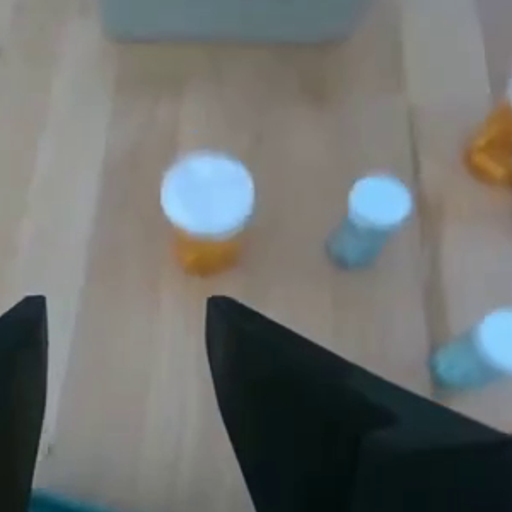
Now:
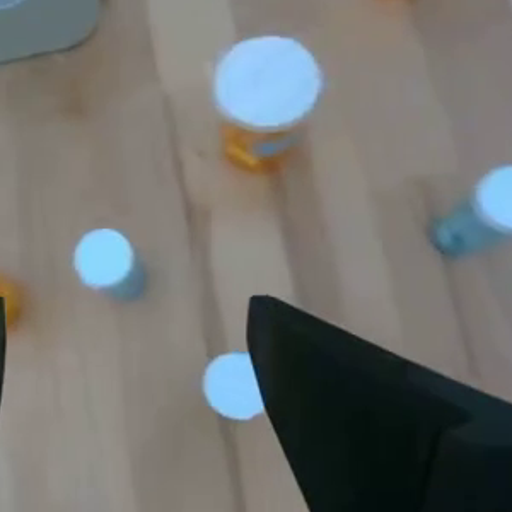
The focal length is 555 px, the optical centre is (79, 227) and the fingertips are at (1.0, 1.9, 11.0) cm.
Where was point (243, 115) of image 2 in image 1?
out of view
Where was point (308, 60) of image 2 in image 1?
out of view
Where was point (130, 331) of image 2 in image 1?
[348, 297]
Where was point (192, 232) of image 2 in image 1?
[423, 226]
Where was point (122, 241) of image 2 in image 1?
[401, 191]
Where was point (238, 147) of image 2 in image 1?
[488, 155]
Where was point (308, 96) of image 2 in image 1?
out of view
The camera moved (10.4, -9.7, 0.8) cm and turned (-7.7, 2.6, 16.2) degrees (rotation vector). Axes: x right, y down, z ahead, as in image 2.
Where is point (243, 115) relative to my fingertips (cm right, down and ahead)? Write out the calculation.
In image 1: out of view, so can't triangulate
Depth by eye ≈ 24.4 cm
Right of the camera = (x − centre x) × depth ÷ focal length = (243 − 79) × 24.4 ÷ 555 = 7.2 cm
Down from the camera = (y − centre y) × depth ÷ focal length = (115 − 227) × 24.4 ÷ 555 = -4.9 cm
Offset = (right, down, depth) − fingertips = (7.2, -4.9, 24.4) − (1.0, 1.9, 11.0) = (6.2, -6.8, 13.4) cm
If I closed now, would that point be between the fingertips? no
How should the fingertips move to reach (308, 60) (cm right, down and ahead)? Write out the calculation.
In image 1: out of view, so can't triangulate
Depth by eye ≈ 24.3 cm
Right of the camera = (x − centre x) × depth ÷ focal length = (308 − 79) × 24.3 ÷ 555 = 10.0 cm
Down from the camera = (y − centre y) × depth ÷ focal length = (60 − 227) × 24.3 ÷ 555 = -7.3 cm
Offset = (right, down, depth) − fingertips = (10.0, -7.3, 24.3) − (1.0, 1.9, 11.0) = (9.0, -9.2, 13.3) cm
If I closed now, would that point be between the fingertips? no
